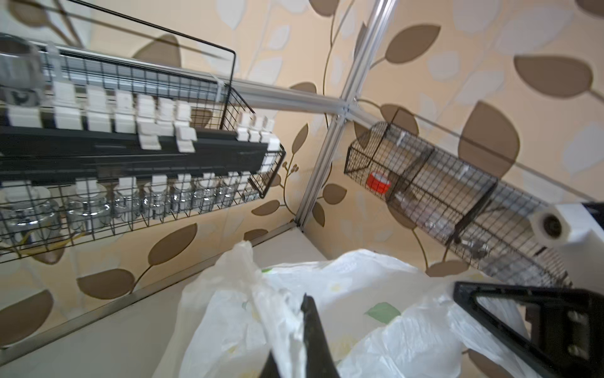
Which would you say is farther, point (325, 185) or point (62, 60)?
point (325, 185)

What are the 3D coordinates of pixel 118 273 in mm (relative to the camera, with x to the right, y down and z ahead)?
(-355, 154, 407)

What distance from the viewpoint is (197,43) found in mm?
296

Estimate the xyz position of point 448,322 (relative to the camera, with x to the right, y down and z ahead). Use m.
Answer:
(0.123, 0.104, 0.176)

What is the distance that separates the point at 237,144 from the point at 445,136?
456mm

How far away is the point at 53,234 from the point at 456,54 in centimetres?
64.8

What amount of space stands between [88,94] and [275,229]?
0.62 meters

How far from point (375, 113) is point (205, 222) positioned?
1.643 feet

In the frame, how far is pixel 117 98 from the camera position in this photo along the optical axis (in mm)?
147

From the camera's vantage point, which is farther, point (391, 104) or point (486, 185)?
point (391, 104)

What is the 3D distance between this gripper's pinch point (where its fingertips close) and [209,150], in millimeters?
167

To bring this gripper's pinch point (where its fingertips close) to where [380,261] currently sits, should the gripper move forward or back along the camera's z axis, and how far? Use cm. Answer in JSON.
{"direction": "forward", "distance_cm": 10.2}

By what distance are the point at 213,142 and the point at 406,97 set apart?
18.92 inches

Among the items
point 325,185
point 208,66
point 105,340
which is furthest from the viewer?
point 325,185

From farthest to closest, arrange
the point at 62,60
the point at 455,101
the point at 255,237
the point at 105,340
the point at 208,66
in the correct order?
1. the point at 255,237
2. the point at 455,101
3. the point at 105,340
4. the point at 208,66
5. the point at 62,60

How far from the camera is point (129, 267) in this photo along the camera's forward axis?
0.42m

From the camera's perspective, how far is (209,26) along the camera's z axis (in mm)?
295

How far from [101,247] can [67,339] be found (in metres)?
0.16

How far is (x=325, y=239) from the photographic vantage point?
770 mm

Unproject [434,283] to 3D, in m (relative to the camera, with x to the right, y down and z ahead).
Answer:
(0.120, 0.080, 0.189)

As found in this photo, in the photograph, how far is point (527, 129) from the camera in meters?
0.38

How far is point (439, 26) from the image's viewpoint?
441 millimetres

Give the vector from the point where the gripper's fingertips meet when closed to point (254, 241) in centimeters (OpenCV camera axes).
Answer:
(-14.8, 10.4, 57.0)

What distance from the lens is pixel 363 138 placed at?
0.58m

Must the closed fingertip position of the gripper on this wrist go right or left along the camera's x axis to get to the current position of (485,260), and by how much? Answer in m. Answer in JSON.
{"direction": "right", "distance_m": 0.307}

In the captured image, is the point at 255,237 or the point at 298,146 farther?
the point at 255,237

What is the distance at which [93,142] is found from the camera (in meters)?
0.15
